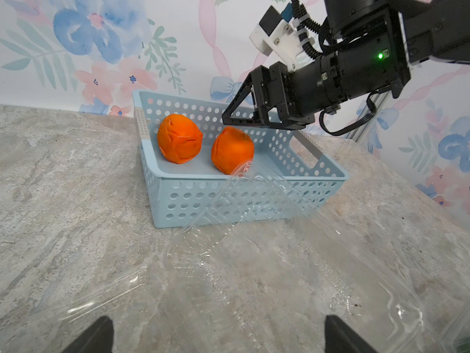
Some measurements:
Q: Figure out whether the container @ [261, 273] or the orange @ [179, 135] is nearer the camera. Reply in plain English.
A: Looks like the container.
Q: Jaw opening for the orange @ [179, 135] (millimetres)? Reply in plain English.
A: About 68 mm.
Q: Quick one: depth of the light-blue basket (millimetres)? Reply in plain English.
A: 256 mm, roughly.
